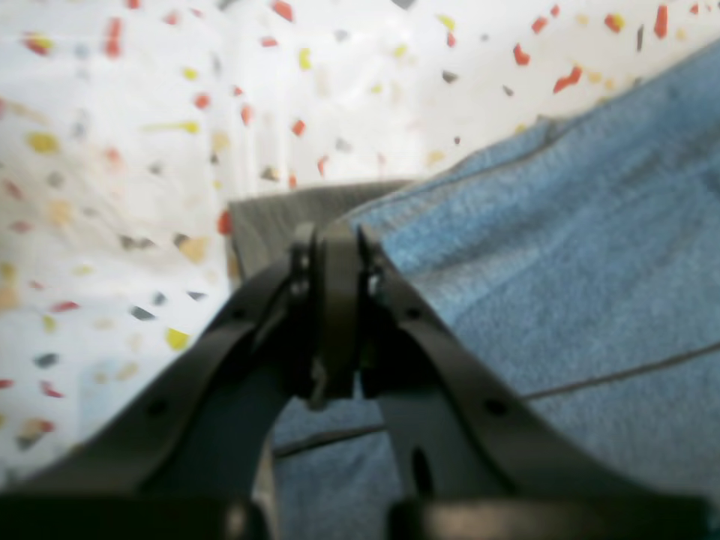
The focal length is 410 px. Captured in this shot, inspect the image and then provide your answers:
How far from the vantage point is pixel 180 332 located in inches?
8.15

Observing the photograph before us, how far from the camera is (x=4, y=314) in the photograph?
0.190 meters

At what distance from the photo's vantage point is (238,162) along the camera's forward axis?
209 millimetres

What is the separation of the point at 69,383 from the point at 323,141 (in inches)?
7.18

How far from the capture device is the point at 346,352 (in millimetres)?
97

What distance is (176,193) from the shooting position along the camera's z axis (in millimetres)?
204

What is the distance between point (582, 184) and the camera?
24.0cm

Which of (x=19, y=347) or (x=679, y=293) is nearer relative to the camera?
(x=19, y=347)

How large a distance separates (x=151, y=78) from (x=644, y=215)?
284 mm

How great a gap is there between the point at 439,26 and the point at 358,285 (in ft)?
0.626

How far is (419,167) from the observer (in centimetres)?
23.0

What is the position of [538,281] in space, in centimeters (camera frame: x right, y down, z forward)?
(10.0, 0.7, 23.8)

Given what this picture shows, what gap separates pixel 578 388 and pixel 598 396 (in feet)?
0.046

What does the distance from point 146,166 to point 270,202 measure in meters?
0.065

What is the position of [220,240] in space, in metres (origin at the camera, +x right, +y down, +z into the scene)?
(-0.074, -0.016, 0.209)

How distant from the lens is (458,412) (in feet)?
0.207

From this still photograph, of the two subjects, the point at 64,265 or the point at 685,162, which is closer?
the point at 64,265

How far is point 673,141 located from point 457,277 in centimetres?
15.4

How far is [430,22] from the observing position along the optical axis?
224 mm

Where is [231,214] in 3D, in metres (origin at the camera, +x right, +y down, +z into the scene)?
(-0.068, -0.029, 0.210)
